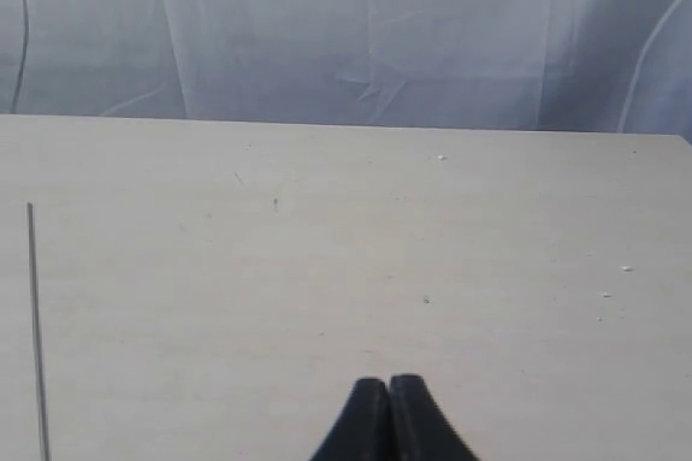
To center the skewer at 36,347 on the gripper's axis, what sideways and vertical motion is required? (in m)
left: 0.210 m, down: 0.102 m

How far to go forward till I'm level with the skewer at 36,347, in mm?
roughly 225 mm

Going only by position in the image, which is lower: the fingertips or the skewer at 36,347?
the fingertips

